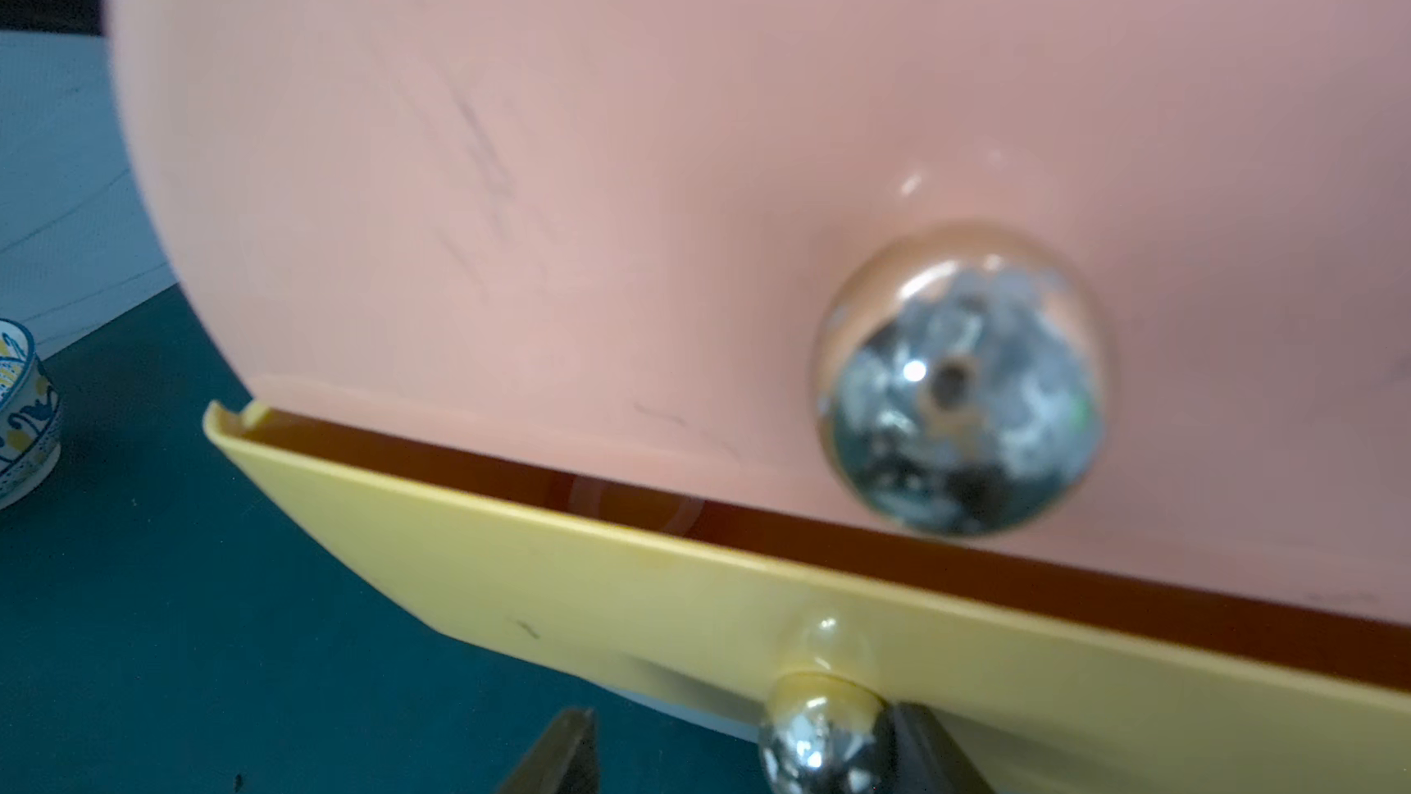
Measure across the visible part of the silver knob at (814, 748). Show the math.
True size: about 2.1 cm
Edge pixels: (758, 737), (890, 765)
Size in the image = sqrt((890 - 758)^2 + (765 - 737)^2) = 135 px
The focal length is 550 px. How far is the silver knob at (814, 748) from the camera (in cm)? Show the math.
Distance = focal length * true size / size in the image = 550 * 2.1 / 135 = 8.6 cm
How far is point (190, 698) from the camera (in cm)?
23.9
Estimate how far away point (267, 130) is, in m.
0.06
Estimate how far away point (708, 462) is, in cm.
6.3
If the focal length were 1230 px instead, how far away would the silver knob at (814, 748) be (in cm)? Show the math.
Distance = focal length * true size / size in the image = 1230 * 2.1 / 135 = 19.1 cm
